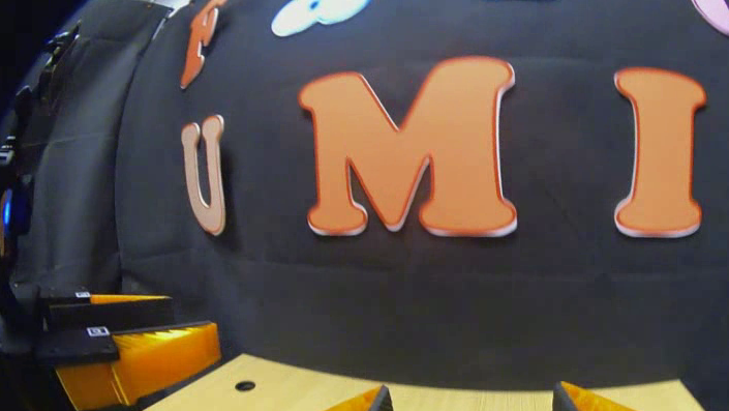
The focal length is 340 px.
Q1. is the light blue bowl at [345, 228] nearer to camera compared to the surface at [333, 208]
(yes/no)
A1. This photo doesn't show any light blue bowl.

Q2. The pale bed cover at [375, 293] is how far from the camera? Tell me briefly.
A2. I don't see the pale bed cover anywhere in the frame.

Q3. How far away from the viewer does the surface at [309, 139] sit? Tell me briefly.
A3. Maybe 61.6 cm.

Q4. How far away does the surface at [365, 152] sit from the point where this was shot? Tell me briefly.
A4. Looks like 56.0 cm.

